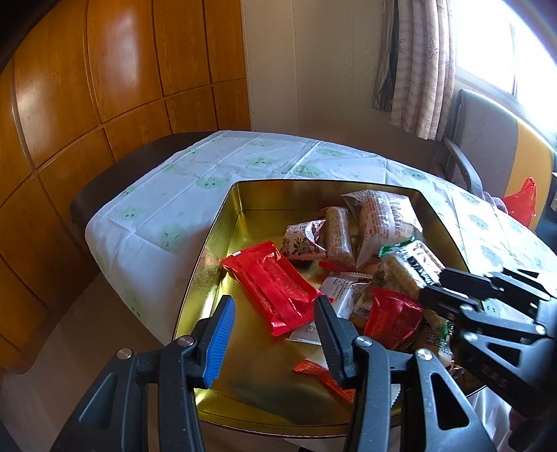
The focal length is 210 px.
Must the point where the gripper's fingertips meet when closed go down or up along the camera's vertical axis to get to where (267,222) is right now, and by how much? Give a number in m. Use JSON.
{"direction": "up", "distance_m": 0.064}

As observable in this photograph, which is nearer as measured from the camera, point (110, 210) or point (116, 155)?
point (110, 210)

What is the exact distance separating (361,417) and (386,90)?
1399 millimetres

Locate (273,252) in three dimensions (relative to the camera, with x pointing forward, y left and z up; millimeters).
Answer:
(231, 0, -11)

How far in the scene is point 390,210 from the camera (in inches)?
8.53

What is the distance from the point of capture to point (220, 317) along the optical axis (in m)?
0.094

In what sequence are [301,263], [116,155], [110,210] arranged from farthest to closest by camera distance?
1. [116,155]
2. [110,210]
3. [301,263]

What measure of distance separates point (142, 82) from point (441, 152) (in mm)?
1717

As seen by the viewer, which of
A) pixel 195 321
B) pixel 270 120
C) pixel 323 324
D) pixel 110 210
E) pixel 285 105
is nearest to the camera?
pixel 323 324

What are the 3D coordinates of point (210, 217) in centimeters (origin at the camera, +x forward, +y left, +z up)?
(31.8, 9.7, 3.8)

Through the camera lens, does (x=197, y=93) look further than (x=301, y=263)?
Yes

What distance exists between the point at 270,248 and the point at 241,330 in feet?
0.307

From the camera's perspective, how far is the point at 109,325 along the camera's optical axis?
2.462 feet

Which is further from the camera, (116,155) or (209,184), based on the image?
(116,155)

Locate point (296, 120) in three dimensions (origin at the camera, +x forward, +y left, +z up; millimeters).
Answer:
(1402, -171, 912)

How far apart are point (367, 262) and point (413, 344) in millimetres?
102

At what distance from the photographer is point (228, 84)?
120.3 centimetres

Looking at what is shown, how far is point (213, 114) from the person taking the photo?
4.045 ft

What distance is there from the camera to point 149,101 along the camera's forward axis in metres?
0.789

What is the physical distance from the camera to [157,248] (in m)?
0.278

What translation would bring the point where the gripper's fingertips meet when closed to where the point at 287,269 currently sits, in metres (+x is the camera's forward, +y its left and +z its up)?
(0.082, -0.014, 0.008)

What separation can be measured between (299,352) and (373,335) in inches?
2.69

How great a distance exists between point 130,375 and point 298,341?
14.3 centimetres

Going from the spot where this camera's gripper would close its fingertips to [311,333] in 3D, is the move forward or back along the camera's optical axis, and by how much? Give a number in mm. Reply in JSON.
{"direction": "forward", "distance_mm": 35}

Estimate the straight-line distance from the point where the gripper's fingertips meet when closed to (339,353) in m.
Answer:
0.065

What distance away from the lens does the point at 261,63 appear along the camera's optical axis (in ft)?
3.857

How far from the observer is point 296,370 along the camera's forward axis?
161 mm
